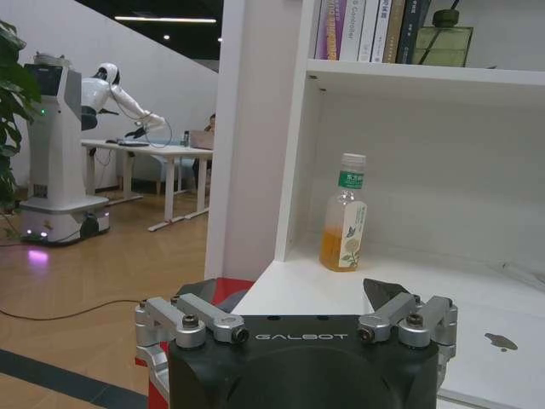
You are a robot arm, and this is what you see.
The surface at x=375, y=239 is at a depth of 0.8 meters.
Measured from the camera, the farther of the surface at x=113, y=129 and the surface at x=62, y=33 is the surface at x=113, y=129.
From the lens, the surface at x=41, y=221 is about 2.4 meters away.
The surface at x=375, y=239 lies at a distance from the surface at x=41, y=221 of about 2.5 meters.
